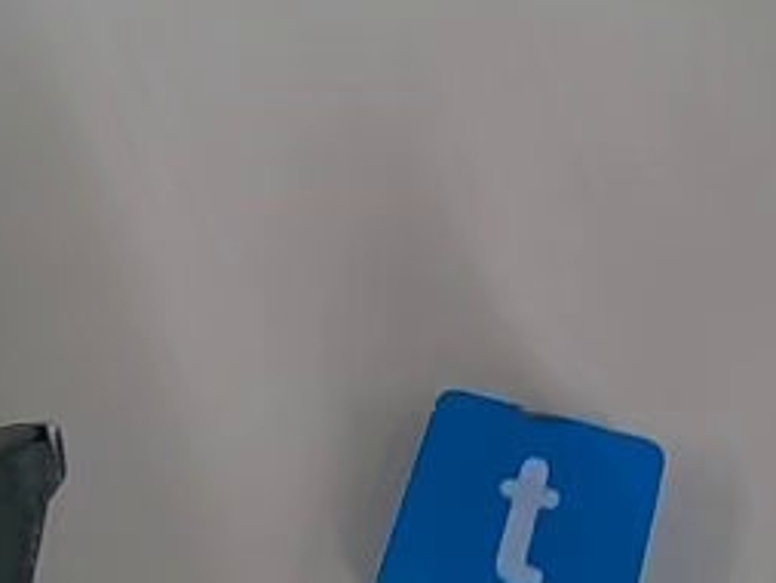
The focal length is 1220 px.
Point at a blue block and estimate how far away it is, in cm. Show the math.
Pixel: (519, 538)
Edges: (404, 502), (641, 565)
Span in pixels = √((641 - 404)² + (565 - 502)²) = 245 px
Real span ≈ 3.3 cm
Depth = focal length · real span / span in pixels = 1220 · 3.3 / 245 = 16.4 cm
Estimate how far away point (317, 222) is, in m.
0.201
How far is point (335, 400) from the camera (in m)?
0.184
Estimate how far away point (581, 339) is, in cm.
19.0
